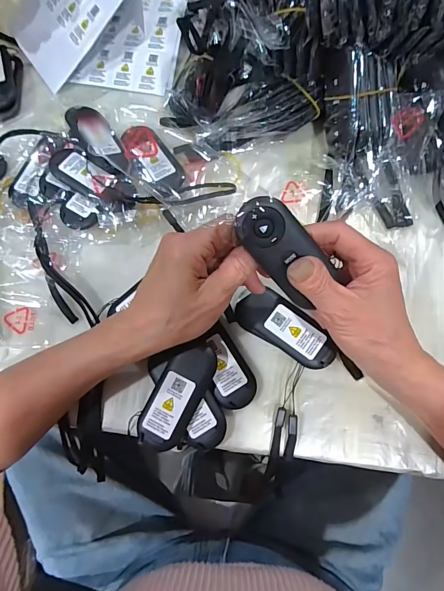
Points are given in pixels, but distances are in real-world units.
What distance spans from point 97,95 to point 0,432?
35.4cm

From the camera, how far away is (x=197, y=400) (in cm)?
30.4

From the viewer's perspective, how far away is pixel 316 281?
23.8cm

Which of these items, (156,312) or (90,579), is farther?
(90,579)

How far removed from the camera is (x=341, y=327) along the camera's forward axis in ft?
0.804

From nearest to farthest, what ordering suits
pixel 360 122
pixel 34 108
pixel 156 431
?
pixel 156 431 < pixel 360 122 < pixel 34 108

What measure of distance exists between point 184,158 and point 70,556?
1.630 feet

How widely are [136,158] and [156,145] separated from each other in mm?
27

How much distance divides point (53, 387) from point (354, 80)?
36.9 centimetres

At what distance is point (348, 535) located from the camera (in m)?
0.447

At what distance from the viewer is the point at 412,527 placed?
0.906 metres

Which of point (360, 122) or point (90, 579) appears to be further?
point (90, 579)

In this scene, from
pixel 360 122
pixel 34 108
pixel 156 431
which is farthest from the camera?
pixel 34 108

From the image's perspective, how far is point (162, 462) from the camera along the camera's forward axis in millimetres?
880

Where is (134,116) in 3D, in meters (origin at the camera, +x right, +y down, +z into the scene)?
(-0.095, -0.196, 0.395)

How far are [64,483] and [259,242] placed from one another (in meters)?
0.436

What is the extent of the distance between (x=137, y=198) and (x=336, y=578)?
485 millimetres

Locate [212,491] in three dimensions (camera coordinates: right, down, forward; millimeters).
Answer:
(-18, 371, 684)

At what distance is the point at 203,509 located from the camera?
1.793 ft

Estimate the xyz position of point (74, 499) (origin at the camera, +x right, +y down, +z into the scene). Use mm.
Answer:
(-194, 269, 477)

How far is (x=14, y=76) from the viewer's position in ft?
1.341

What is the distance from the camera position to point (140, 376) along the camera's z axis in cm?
33.0

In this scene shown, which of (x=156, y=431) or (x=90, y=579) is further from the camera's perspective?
(x=90, y=579)
